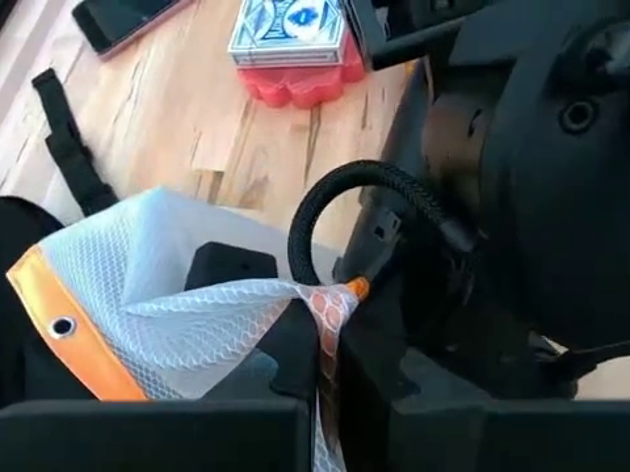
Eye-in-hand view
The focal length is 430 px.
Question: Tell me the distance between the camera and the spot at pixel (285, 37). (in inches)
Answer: 13.0 inches.

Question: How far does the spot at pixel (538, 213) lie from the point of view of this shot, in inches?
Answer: 3.5 inches.

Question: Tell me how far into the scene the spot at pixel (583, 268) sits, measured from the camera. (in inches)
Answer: 3.6 inches.

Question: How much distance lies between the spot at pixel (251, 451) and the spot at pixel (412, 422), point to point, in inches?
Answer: 1.0 inches.

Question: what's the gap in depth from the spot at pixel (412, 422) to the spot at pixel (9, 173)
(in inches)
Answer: 13.5 inches.

